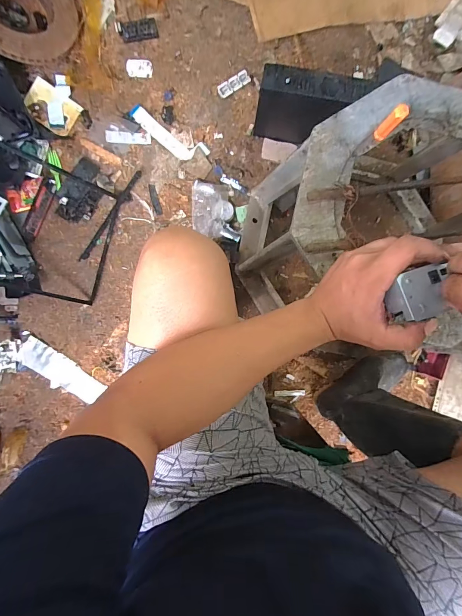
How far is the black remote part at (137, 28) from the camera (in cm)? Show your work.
Opposite edges: (117, 32), (157, 27)
Physical span ≈ 9.9 cm
Span in pixels = √((157 - 117)² + (32 - 27)²) = 40 px
Focal length ≈ 330 px
Distance from the camera = focal length × physical span / span in pixels = 330 × 9.9 / 40 = 81.7 cm
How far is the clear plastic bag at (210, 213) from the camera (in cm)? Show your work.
Opposite edges: (212, 183), (212, 239)
Physical span ≈ 14.1 cm
Span in pixels = 239 - 183 = 56 px
Distance from the camera = focal length × physical span / span in pixels = 330 × 14.1 / 56 = 83.1 cm
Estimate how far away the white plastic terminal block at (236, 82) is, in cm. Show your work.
Opposite edges: (218, 94), (249, 74)
Physical span ≈ 9.5 cm
Span in pixels = √((249 - 218)² + (94 - 74)²) = 37 px
Distance from the camera = focal length × physical span / span in pixels = 330 × 9.5 / 37 = 84.7 cm
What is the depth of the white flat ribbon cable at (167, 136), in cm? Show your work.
Opposite edges: (131, 110), (208, 155)
Physical span ≈ 22.3 cm
Span in pixels = √((208 - 131)² + (155 - 110)²) = 89 px
Distance from the camera = focal length × physical span / span in pixels = 330 × 22.3 / 89 = 82.7 cm
